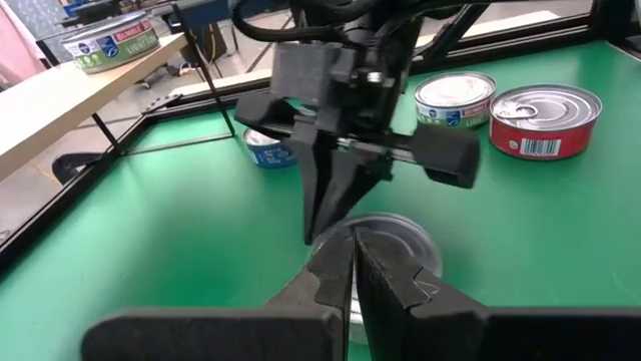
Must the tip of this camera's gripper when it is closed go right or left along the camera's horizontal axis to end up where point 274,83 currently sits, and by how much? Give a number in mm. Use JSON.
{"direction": "left", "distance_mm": 38}

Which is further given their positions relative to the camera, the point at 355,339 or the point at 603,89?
the point at 603,89

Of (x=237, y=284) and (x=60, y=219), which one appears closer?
(x=237, y=284)

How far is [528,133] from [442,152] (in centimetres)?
14.6

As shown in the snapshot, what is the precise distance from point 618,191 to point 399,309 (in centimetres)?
27.7

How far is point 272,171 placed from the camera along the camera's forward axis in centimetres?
37.5

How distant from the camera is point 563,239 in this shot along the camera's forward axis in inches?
8.75

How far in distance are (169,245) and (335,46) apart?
0.840 ft

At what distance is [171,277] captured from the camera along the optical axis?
28.6cm

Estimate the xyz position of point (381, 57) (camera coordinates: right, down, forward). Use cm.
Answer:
(3.3, -7.2, 18.4)

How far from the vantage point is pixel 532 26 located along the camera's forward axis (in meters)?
0.48

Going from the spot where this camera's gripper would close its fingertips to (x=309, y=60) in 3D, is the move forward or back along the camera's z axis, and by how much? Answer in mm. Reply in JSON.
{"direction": "forward", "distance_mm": 60}

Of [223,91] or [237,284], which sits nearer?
[237,284]

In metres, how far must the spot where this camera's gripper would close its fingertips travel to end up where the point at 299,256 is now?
0.17

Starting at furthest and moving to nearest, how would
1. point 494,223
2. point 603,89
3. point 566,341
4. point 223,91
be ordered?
point 223,91 → point 603,89 → point 494,223 → point 566,341

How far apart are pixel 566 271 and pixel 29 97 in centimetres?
46.6

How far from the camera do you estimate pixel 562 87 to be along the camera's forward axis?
1.011 ft

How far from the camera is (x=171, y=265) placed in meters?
0.30

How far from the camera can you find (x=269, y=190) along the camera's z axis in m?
0.35

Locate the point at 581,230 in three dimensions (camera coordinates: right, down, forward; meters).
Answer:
(0.180, 0.033, 0.224)

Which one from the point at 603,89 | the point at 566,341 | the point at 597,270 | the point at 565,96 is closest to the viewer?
the point at 566,341

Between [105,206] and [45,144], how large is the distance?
0.22 metres

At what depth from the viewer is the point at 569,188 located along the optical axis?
255 millimetres

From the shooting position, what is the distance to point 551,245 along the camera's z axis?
221 millimetres

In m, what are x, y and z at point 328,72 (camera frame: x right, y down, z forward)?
(0.002, -0.057, 0.167)

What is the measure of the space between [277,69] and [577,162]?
0.26 meters

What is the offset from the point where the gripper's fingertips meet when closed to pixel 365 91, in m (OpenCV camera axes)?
(0.016, -0.076, 0.091)
